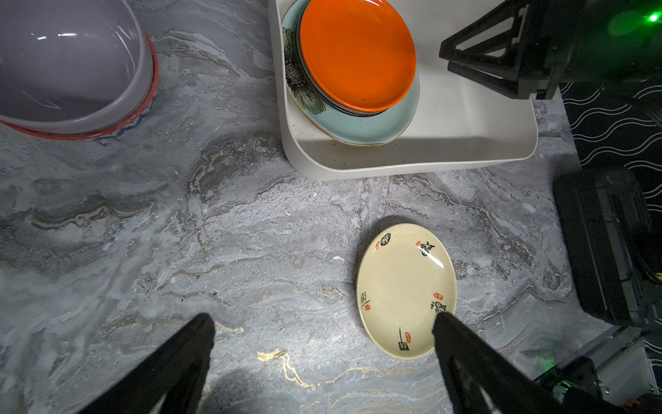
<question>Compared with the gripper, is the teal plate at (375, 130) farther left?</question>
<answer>No.</answer>
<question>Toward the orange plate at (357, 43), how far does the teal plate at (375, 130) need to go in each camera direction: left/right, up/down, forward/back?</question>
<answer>Left: 2.6 centimeters, up: 9.7 centimeters, back: 1.2 centimeters.</answer>
